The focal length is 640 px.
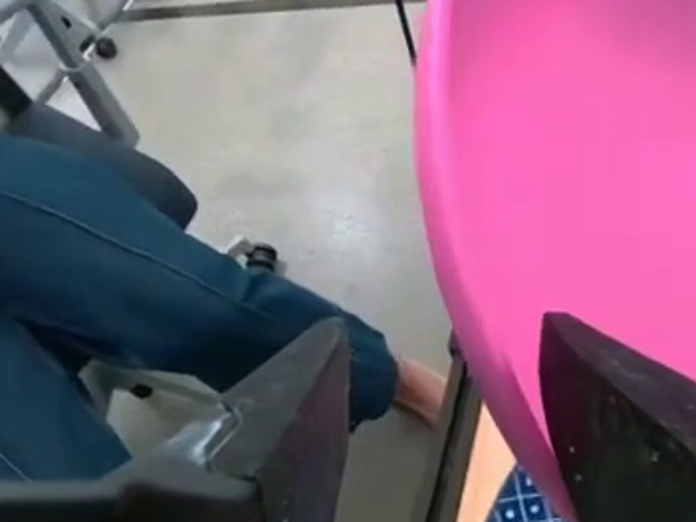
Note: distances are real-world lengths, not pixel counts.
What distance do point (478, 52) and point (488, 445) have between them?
21.9 cm

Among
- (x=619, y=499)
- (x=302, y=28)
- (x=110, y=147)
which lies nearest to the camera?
(x=619, y=499)

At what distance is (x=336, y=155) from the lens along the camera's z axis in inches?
59.02

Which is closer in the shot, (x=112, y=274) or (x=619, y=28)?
(x=619, y=28)

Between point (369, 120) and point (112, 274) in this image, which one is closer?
point (112, 274)

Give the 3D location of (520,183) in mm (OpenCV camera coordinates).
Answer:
(37, -17, 136)

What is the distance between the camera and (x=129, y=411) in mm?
1266

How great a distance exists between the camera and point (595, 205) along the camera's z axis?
0.488 feet

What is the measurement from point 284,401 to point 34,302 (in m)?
0.757

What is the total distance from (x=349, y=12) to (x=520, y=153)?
1.843m

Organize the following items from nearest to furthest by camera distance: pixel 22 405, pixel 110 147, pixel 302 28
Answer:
pixel 22 405
pixel 110 147
pixel 302 28

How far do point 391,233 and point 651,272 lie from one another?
1.159 metres

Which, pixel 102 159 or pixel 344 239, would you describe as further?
pixel 344 239

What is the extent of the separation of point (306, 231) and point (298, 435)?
1.332 meters

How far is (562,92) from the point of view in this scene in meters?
0.147

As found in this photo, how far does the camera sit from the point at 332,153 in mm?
1507

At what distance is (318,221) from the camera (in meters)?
1.398

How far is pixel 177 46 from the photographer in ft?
6.741

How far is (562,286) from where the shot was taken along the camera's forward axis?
138 millimetres

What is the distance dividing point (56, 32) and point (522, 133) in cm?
93.3

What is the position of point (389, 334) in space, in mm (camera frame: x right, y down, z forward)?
(77, 132, 1175)

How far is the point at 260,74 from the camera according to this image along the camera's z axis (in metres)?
1.807

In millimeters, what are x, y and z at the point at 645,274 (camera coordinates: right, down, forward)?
(72, 3, 152)
